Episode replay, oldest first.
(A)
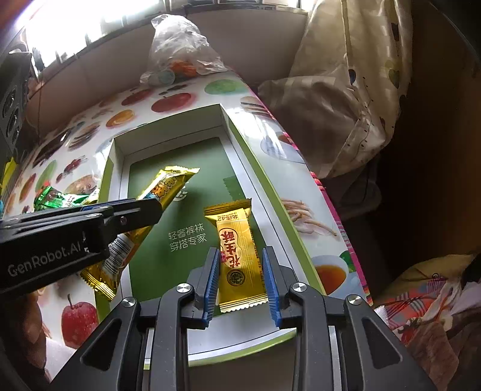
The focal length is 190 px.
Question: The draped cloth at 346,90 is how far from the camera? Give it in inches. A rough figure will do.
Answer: about 15 inches

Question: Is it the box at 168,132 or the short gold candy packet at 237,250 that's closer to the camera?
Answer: the short gold candy packet

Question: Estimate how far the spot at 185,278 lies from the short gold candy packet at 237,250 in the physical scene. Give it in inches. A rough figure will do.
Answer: about 2 inches

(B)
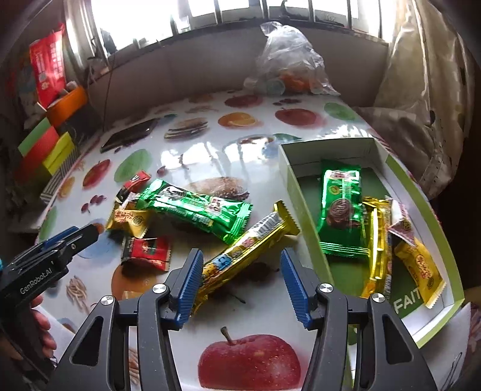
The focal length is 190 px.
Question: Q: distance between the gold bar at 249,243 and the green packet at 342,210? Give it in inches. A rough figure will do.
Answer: about 4 inches

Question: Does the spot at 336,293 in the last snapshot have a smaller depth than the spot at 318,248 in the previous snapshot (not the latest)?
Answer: yes

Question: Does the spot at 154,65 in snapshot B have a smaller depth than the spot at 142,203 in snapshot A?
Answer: no

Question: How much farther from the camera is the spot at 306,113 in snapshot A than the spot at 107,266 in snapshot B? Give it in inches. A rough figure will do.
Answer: 11 inches

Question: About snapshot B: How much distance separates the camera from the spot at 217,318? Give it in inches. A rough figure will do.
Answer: about 5 inches

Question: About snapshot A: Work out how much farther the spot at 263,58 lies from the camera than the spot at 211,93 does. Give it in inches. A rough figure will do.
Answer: about 6 inches

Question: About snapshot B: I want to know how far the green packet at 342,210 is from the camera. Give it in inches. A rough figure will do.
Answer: about 6 inches

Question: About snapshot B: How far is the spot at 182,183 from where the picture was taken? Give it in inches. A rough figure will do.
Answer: about 9 inches

